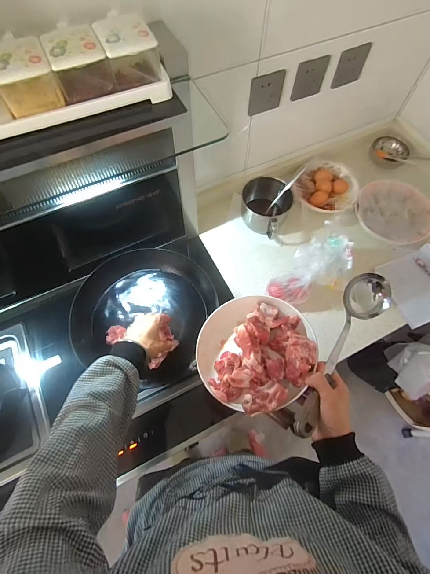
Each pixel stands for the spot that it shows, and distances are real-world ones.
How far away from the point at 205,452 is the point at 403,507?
95.7 cm

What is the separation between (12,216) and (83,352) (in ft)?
1.004

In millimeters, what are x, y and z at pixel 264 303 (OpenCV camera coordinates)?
(90, 30, 557)

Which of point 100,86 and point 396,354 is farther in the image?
point 396,354

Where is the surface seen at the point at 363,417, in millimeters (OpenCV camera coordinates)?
(766, 674, 1556)

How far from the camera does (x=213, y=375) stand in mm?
527

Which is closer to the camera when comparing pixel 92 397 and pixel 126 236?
pixel 92 397

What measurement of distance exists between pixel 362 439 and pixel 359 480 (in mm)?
1407

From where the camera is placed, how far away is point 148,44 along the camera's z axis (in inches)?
15.91

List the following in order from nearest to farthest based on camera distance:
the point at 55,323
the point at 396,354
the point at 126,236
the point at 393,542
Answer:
the point at 393,542 < the point at 55,323 < the point at 126,236 < the point at 396,354

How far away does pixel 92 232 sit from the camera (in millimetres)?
893

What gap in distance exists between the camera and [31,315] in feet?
2.628

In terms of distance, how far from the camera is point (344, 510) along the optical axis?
39.9 cm

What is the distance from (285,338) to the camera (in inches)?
20.03

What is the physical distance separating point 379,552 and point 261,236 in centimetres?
72.4

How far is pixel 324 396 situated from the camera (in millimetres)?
434

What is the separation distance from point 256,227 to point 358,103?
0.576 meters

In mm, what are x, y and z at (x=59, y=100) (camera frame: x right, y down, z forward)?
(-215, -257, 416)

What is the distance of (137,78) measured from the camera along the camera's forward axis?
0.455m

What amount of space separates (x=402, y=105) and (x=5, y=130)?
3.780 ft

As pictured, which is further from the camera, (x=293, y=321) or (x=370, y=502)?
(x=293, y=321)

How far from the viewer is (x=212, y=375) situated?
1.727 feet

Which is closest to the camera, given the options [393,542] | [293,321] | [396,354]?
[393,542]
